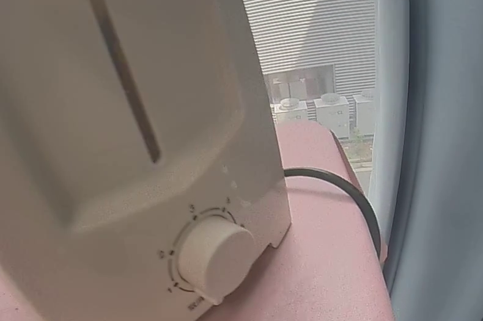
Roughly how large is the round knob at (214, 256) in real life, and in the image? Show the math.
Actual size ~ 2.7 cm
Edges: (190, 285), (240, 226)
Apparent size = sqrt((240 - 190)**2 + (285 - 226)**2) = 77 px
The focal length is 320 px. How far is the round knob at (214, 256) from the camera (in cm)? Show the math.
Distance from the camera = focal length * actual size / apparent size = 320 * 2.7 / 77 = 11.2 cm
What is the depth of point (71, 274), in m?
0.09
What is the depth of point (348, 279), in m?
0.14
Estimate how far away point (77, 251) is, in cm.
8.8
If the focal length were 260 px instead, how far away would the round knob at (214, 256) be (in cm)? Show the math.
Distance from the camera = focal length * actual size / apparent size = 260 * 2.7 / 77 = 9.1 cm
